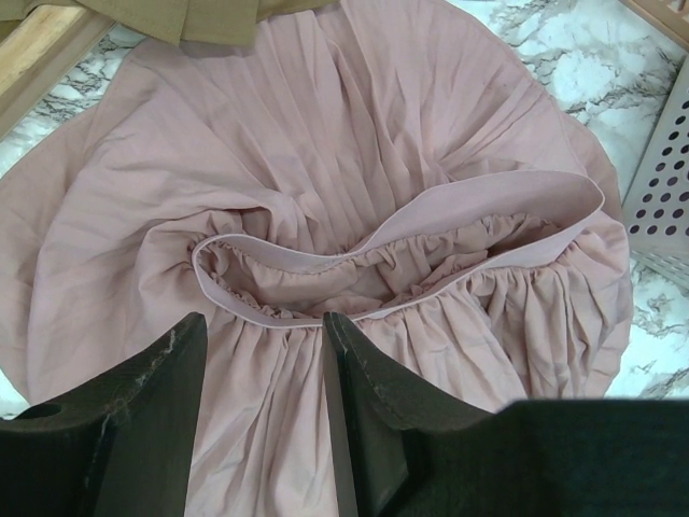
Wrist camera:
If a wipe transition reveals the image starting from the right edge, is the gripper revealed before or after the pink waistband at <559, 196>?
after

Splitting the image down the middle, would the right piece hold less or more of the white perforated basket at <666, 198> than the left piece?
more

